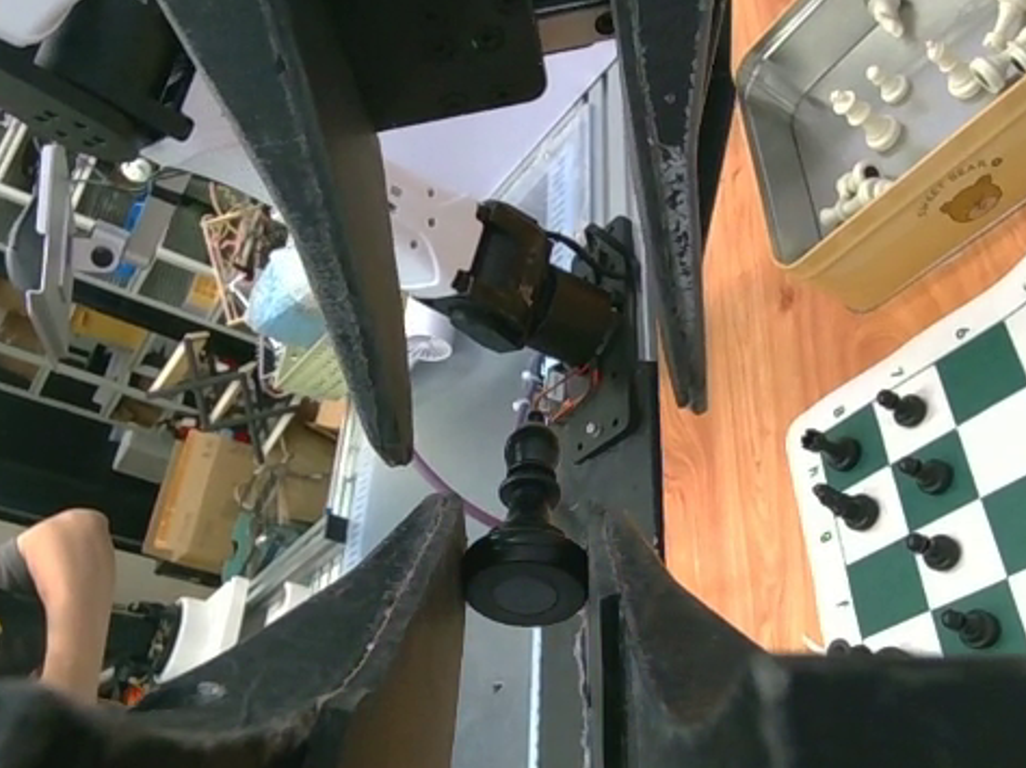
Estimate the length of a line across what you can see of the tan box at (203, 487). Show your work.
Real span ≈ 48.9 cm
Edge pixels: (182, 563), (219, 436)
Span in the image = √((219 - 182)² + (563 - 436)²) = 132 px
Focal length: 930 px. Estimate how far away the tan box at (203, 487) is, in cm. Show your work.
Distance from the camera = focal length · real span / span in the image = 930 · 48.9 / 132 = 344.5 cm
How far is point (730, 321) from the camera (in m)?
0.58
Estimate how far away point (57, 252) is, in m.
0.82
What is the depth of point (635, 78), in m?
0.14
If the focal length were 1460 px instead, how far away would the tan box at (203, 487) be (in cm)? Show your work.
Distance from the camera = focal length · real span / span in the image = 1460 · 48.9 / 132 = 540.9 cm
